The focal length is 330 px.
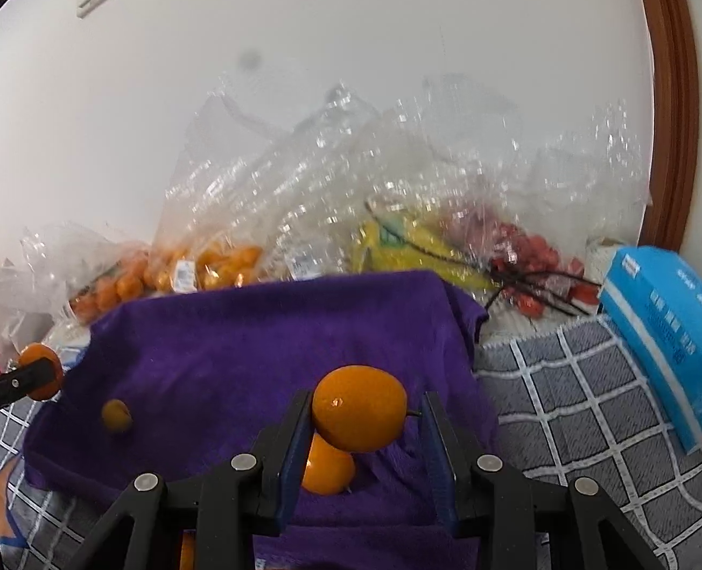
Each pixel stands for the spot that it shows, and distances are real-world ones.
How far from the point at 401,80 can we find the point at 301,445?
36.9cm

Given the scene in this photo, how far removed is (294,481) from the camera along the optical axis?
74mm

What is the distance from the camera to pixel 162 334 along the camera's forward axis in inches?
11.53

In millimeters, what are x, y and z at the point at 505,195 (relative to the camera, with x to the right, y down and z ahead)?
(128, -77, 251)

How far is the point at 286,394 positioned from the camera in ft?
0.719

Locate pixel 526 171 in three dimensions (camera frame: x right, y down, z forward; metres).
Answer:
(0.185, -0.125, 0.306)

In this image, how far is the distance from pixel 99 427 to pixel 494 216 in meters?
0.384

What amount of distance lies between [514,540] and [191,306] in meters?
0.314

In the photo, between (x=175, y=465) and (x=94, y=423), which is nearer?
(x=175, y=465)

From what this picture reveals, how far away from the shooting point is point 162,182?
1.298 ft

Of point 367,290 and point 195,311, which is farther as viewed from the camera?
point 195,311

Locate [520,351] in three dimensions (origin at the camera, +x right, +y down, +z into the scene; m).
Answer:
(0.122, 0.046, 0.214)

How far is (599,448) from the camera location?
138mm

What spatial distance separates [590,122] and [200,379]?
44.9 cm

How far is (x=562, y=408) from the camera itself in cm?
17.0

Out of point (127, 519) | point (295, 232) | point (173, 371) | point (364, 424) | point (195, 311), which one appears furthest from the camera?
point (295, 232)

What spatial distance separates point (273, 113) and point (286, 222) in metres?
0.140

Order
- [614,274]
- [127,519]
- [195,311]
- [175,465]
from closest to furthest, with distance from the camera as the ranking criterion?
[127,519], [175,465], [614,274], [195,311]

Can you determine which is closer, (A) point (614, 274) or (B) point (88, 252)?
(A) point (614, 274)

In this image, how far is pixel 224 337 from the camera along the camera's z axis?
283 millimetres

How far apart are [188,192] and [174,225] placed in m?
0.048

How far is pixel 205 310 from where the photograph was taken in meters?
0.294

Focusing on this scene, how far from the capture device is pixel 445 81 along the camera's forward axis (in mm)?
191
